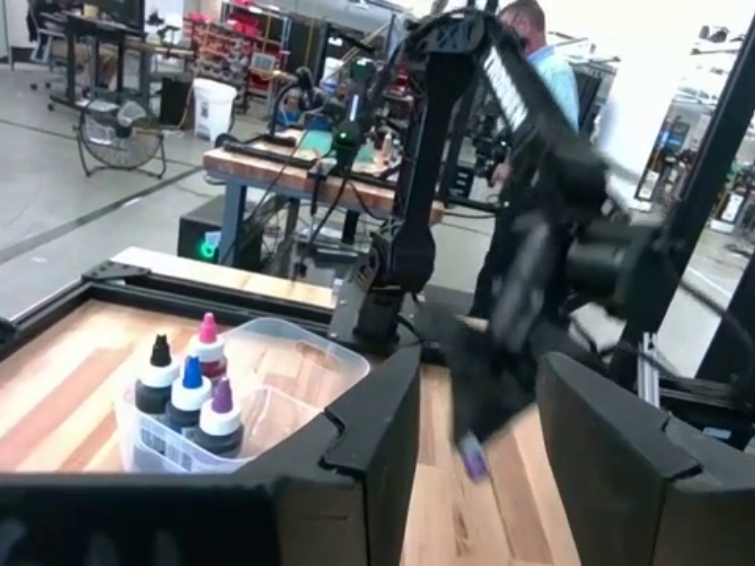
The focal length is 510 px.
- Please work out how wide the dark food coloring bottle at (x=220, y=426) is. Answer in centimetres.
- about 2.9 cm
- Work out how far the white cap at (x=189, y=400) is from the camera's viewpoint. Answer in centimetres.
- about 38.1 cm
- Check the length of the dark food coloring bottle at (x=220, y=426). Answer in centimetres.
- about 4.4 cm
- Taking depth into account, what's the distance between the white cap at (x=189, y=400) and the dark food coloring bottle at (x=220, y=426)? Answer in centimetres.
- about 4.0 cm
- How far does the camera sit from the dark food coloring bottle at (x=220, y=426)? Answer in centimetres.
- about 36.2 cm
